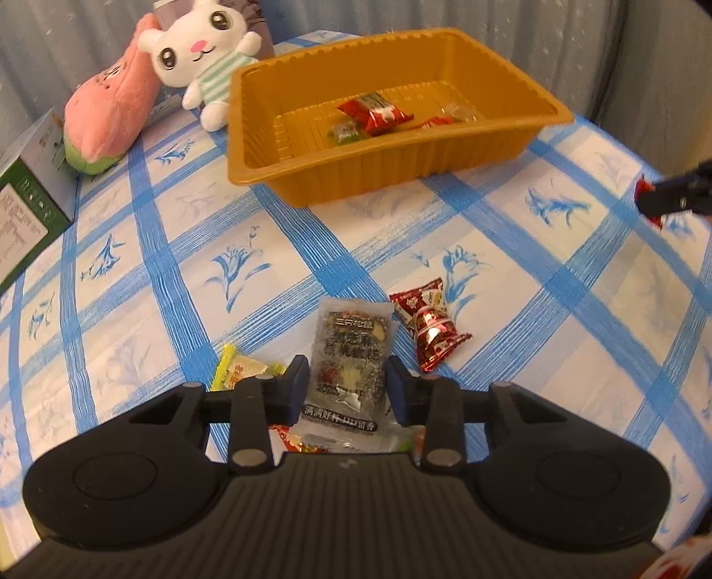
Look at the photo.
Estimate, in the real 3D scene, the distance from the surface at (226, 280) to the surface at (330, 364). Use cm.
12.4 cm

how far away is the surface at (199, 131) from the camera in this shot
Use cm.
36.5 cm

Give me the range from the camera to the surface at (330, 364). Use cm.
15.3 cm

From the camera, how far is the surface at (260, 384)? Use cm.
9.5 cm

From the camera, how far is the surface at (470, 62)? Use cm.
29.2 cm

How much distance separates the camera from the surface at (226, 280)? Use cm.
23.6 cm

